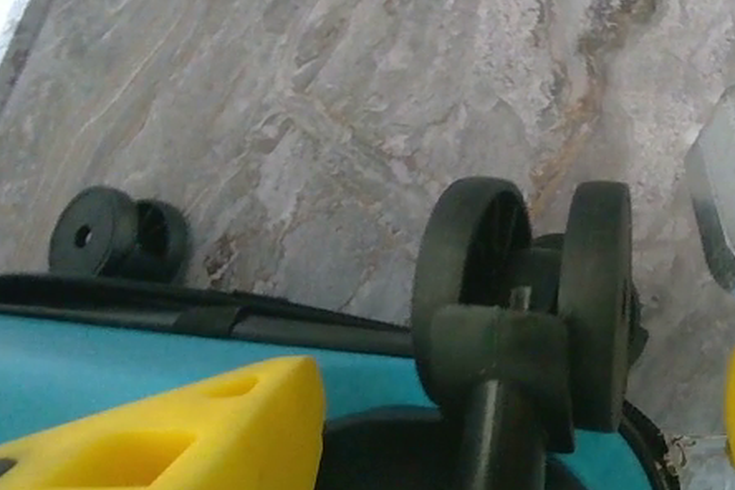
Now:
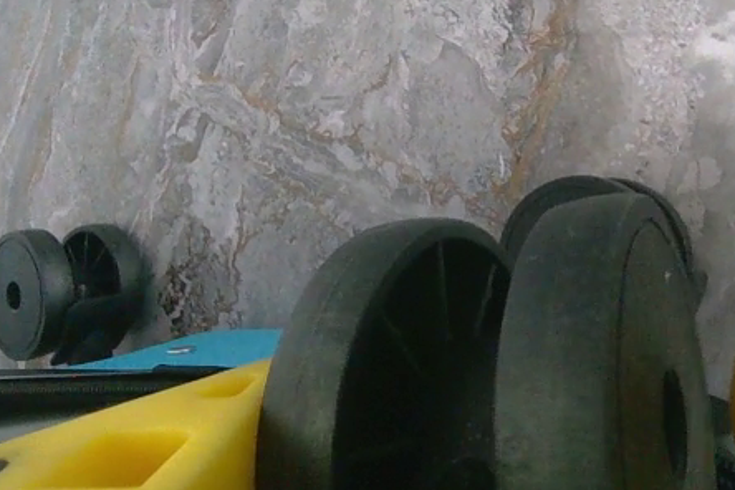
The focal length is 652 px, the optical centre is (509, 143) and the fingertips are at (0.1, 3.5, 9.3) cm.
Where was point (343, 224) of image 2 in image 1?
[385, 223]
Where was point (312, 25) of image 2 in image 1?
[396, 68]
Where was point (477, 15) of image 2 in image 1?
[528, 85]
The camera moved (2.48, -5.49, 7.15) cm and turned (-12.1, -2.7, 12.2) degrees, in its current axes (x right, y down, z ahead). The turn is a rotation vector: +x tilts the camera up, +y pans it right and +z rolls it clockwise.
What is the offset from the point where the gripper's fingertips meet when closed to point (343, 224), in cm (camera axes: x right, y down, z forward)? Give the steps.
In image 1: (385, 223)
Lens distortion: small
Without the rotation = (385, 223) rotated by (12.1, 2.7, -12.2) degrees = (422, 107)
Disparity in y = 107 - 224 = -117 px
Pixels from centre = 107 - 143 = -36 px
Depth = (focal length · move down - pixels from centre · move ahead) / disparity = (652 · (-5.49) - (-36) · 7.15) / (-117) = (-3579.48 - (-257.4)) / (-117) = -3322.08 / (-117) = 28.4 cm
Right of the camera = (x - centre x) · depth / focal length = (343 - 509) · 28.4 / 652 = -7.2 cm
Down from the camera = (y - centre y) · depth / focal length = (224 - 143) · 28.4 / 652 = 3.5 cm
From the fingertips = (right, down, depth) - fingertips = (-7.2, 3.5, 28.4) - (0.1, 3.5, 9.3) = (-7.3, 0.0, 19.1) cm
Between the fingers? no
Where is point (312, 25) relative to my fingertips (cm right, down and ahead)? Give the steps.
In image 1: (396, 68)
Lens distortion: small
Without the rotation = (396, 68) rotated by (12.1, 2.7, -12.2) degrees = (394, -51)
Disparity in x = 394 - 312 = 82 px
Pixels from centre = 394 - 509 = -115 px
Depth = (focal length · move right - pixels from centre · move ahead) / disparity = (652 · 2.48 - (-115) · 7.15) / 82 = (1616.96 - (-822.25)) / 82 = 2439.21 / 82 = 29.7 cm
Right of the camera = (x - centre x) · depth / focal length = (312 - 509) · 29.7 / 652 = -9.0 cm
Down from the camera = (y - centre y) · depth / focal length = (25 - 143) · 29.7 / 652 = -5.4 cm
From the fingertips = (right, down, depth) - fingertips = (-9.0, -5.4, 29.7) - (0.1, 3.5, 9.3) = (-9.1, -8.9, 20.4) cm
Between the fingers? no
